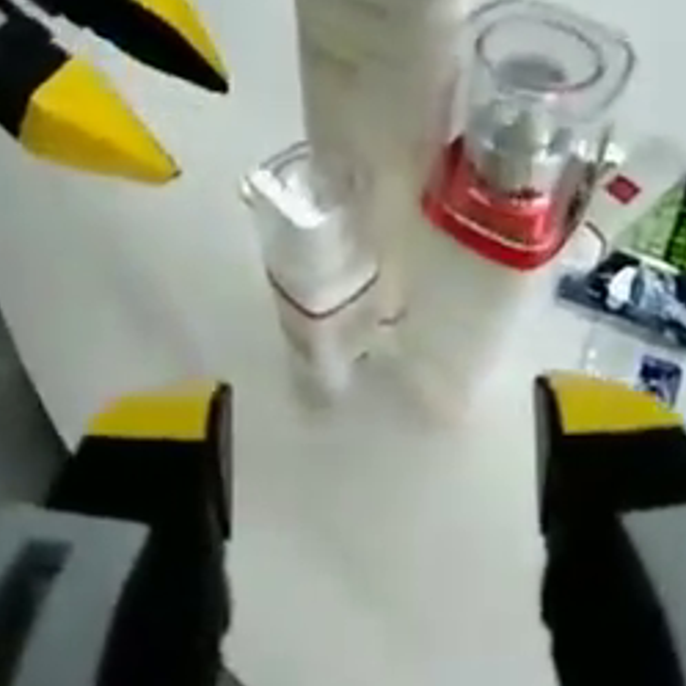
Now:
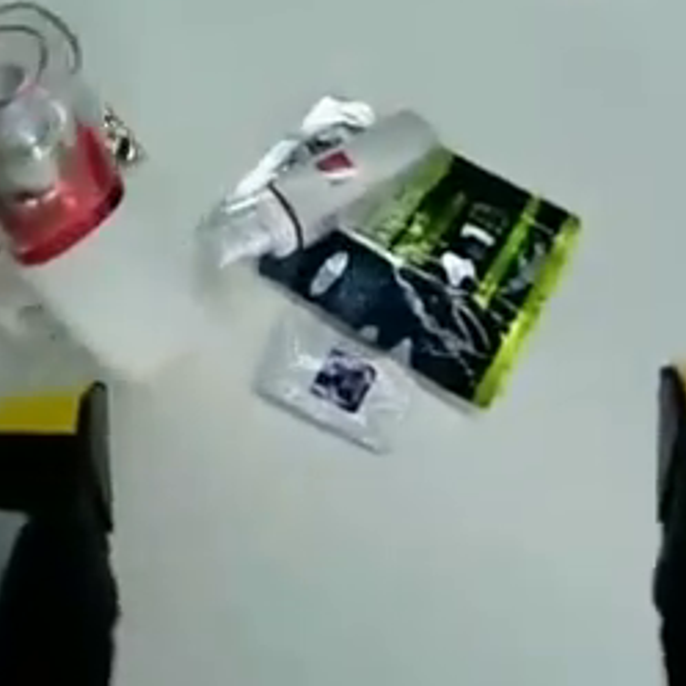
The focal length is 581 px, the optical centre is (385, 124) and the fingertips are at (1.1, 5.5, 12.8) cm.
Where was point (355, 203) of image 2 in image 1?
[635, 222]
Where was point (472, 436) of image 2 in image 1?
out of view
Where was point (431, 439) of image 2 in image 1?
out of view
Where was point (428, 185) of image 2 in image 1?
[677, 203]
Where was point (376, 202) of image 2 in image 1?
[643, 220]
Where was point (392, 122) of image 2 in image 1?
[648, 147]
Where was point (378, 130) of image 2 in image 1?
[637, 155]
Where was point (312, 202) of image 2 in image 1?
[610, 222]
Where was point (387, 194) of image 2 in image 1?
[651, 212]
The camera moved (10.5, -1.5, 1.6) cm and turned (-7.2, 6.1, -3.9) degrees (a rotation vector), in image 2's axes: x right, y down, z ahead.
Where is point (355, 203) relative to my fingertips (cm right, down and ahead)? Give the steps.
In image 1: (635, 222)
Lens distortion: too large to triangulate
Depth by eye: about 26.1 cm
Right of the camera = (x - centre x) * depth / focal length = (355 - 385) * 26.1 / 581 = -1.3 cm
Down from the camera = (y - centre y) * depth / focal length = (203 - 124) * 26.1 / 581 = 3.5 cm
From the fingertips = (right, down, depth) - fingertips = (-1.3, 3.5, 26.1) - (1.1, 5.5, 12.8) = (-2.4, -2.0, 13.3) cm
Between the fingers? no
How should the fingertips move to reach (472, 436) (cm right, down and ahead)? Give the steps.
In image 1: out of view, so can't triangulate
Depth by eye: about 21.6 cm
Right of the camera: about 3.6 cm
Down from the camera: about 13.1 cm
From the fingertips = (right, down, depth) - fingertips = (3.6, 13.1, 21.6) - (1.1, 5.5, 12.8) = (2.5, 7.6, 8.8) cm
Between the fingers? no
